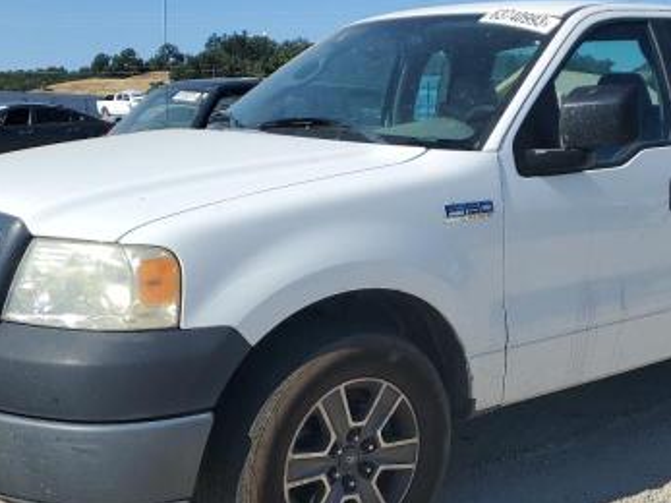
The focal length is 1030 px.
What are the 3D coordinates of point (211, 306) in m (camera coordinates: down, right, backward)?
(0.16, -0.36, -3.03)

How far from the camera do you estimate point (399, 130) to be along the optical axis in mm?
3945

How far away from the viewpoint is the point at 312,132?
4127mm

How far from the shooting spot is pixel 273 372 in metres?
3.19

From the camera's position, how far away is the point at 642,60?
4.43 metres

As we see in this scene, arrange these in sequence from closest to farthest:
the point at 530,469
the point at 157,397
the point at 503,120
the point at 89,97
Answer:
the point at 157,397 < the point at 503,120 < the point at 530,469 < the point at 89,97

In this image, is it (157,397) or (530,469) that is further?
(530,469)

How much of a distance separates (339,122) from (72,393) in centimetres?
170

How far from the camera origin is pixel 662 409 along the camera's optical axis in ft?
17.4

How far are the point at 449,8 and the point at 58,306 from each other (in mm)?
2398

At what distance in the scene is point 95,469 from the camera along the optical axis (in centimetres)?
297

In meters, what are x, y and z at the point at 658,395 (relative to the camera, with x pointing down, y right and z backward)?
(0.79, 1.78, -5.53)

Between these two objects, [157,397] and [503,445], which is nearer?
[157,397]

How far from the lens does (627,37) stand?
14.4 ft

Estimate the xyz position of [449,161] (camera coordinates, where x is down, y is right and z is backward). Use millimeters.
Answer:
(-315, 401, -3606)

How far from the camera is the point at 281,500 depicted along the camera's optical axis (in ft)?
10.6

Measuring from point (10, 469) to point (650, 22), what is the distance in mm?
3186

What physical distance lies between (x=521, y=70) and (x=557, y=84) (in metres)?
0.15

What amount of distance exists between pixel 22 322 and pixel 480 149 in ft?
5.42

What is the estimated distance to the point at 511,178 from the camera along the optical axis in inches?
145

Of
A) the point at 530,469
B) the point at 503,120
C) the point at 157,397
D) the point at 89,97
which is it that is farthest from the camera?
the point at 89,97

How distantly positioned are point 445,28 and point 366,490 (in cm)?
203

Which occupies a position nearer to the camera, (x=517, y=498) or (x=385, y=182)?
(x=385, y=182)
